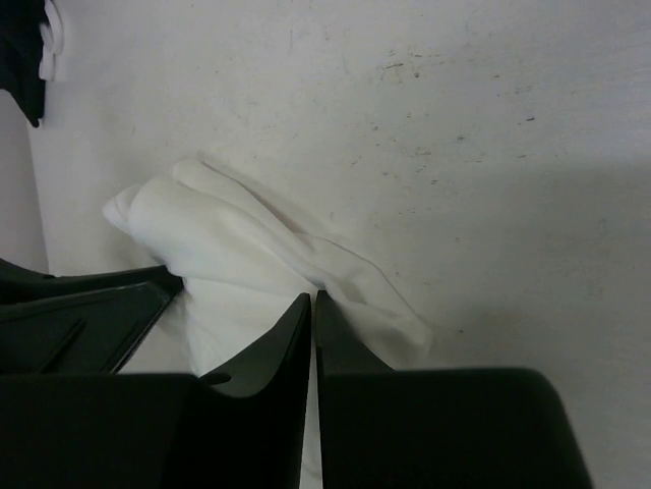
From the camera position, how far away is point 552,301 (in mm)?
101

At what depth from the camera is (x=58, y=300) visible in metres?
0.176

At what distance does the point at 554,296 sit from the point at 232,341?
0.134 metres

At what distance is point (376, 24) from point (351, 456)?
0.130 m

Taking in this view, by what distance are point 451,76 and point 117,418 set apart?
0.113 meters

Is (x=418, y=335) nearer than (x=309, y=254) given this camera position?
Yes

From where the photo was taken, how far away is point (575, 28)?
89 mm

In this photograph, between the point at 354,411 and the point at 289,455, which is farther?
the point at 289,455

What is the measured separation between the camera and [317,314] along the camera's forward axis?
12.0 cm

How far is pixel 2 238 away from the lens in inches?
23.59

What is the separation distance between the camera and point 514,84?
10.0 centimetres

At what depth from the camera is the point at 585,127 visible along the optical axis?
0.297ft

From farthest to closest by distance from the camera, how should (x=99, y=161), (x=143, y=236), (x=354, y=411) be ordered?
(x=99, y=161) → (x=143, y=236) → (x=354, y=411)

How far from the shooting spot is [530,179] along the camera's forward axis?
100mm

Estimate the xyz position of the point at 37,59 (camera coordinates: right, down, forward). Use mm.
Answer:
(-303, -197, 413)

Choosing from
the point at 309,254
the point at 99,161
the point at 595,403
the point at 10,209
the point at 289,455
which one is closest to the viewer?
the point at 289,455

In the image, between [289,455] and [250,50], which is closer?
[289,455]

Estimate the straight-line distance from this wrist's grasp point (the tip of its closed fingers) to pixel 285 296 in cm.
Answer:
1.6

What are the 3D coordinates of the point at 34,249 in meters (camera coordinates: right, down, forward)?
(-0.465, 0.001, 0.627)

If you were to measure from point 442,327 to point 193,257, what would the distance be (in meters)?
0.112

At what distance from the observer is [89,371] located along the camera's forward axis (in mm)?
178

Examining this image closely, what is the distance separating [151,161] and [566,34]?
0.243m

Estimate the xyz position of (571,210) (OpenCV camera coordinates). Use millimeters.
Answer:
(58, -9, 95)

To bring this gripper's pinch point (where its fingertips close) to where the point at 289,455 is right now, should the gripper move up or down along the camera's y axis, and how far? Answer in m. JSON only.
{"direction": "down", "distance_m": 0.018}

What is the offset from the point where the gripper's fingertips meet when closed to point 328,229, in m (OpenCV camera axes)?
(0.005, -0.026, 0.005)

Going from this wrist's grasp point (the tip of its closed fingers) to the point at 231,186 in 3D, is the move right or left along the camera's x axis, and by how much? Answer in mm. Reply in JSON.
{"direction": "left", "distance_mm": 39}
